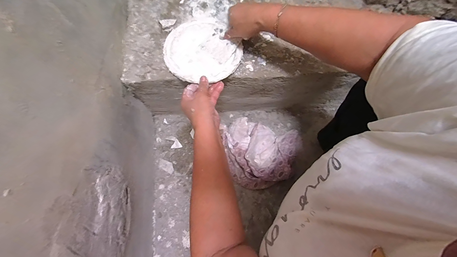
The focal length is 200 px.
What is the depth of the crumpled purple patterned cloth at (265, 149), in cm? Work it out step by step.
Edges: (222, 142), (301, 142)
Physical size: about 24.1 cm
Size in the image = 301 - 222 = 79 px
Distance from the camera = focal length * physical size / size in the image = 200 * 24.1 / 79 = 61.0 cm
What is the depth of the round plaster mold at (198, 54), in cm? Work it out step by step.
Edges: (163, 50), (243, 50)
Physical size: about 18.2 cm
Size in the image = 243 - 163 = 80 px
Distance from the camera = focal length * physical size / size in the image = 200 * 18.2 / 80 = 45.5 cm
